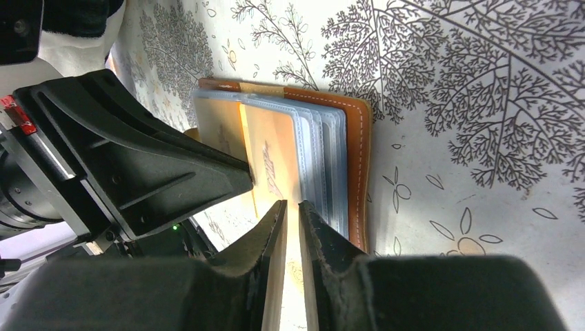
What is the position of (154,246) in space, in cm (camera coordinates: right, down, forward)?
(-18.3, 10.0, 38.4)

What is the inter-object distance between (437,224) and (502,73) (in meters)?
0.058

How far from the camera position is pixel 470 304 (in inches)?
1.17

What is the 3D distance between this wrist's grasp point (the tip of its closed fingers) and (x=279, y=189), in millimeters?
27

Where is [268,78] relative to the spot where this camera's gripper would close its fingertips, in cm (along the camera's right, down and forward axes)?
(-1.4, -6.8, 1.6)

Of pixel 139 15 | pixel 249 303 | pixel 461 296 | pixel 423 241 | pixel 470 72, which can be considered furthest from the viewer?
pixel 139 15

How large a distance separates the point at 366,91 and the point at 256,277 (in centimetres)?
8.4

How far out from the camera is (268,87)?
0.541 feet

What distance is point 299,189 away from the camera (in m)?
0.155

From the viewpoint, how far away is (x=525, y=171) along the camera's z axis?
87 millimetres

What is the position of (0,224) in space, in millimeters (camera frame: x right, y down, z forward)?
(-186, 35, 187)

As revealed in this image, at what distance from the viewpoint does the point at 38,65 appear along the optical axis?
182mm

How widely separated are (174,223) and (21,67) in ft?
0.423

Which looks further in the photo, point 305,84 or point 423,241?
point 305,84

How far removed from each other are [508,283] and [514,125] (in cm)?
7.2

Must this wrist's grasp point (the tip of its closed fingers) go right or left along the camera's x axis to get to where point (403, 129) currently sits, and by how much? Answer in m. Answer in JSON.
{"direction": "right", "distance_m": 0.042}

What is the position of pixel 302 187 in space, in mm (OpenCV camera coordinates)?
(4, 9, 152)

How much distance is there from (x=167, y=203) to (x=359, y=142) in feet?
0.418

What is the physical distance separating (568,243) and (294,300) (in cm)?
19.0

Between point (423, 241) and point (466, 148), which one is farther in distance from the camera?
point (423, 241)

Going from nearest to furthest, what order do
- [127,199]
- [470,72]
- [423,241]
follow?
[470,72] → [423,241] → [127,199]

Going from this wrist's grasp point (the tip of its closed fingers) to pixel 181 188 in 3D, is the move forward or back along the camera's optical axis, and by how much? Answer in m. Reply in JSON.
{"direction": "forward", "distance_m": 0.032}

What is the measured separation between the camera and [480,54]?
0.085 m

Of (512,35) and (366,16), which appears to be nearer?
(512,35)

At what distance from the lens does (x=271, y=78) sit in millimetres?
163

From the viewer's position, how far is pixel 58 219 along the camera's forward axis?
19.4 cm

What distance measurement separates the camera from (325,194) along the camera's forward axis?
0.141m
